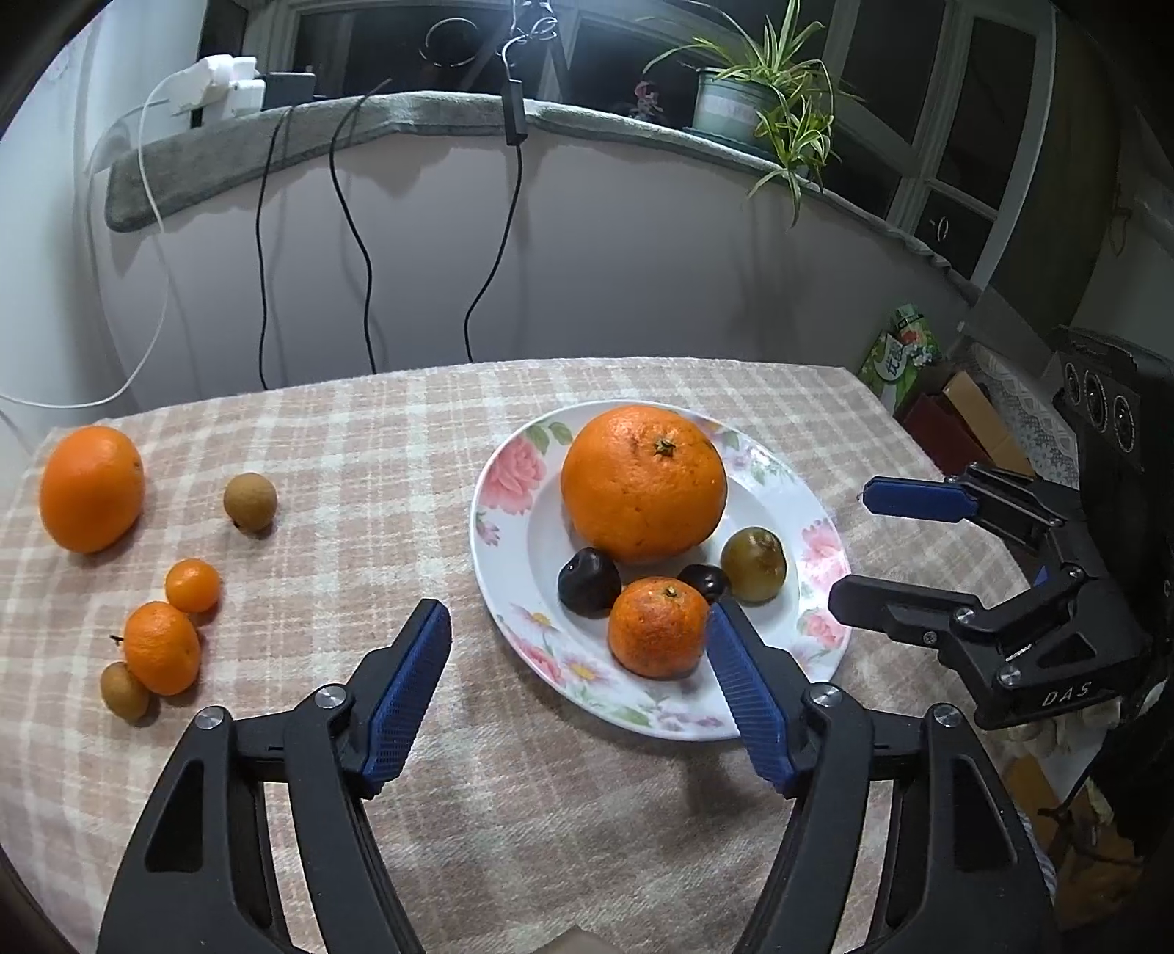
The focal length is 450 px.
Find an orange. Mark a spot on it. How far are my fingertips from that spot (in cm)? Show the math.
Where the fingertips would meet: pixel (578, 605), depth ≈ 13.1 cm
Orange: pixel (642, 478), depth ≈ 17.0 cm
Forward = object depth - fingertip depth = 17.0 - 13.1 = 3.9 cm
Right of the fingertips ≈ 2.4 cm
Down from the fingertips ≈ -3.8 cm
Distance = √(forward² + right² + down²) = √(3.9² + 2.4² + (-3.8)²) = 6.0 cm
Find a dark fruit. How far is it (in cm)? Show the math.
Location: (588, 581)
Edges: (568, 607), (612, 560)
Apparent span = √((612 - 568)² + (607 - 560)²) = 64 px
True span ≈ 2.6 cm
Distance from the camera = focal length × true span / apparent span = 450 × 2.6 / 64 = 18.3 cm
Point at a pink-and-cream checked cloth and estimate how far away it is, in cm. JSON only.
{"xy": [527, 820], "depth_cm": 12.4}
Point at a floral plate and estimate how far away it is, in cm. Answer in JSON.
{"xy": [523, 534], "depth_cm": 18.8}
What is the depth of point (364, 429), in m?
0.24
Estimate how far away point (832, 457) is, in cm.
31.6
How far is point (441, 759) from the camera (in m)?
0.13
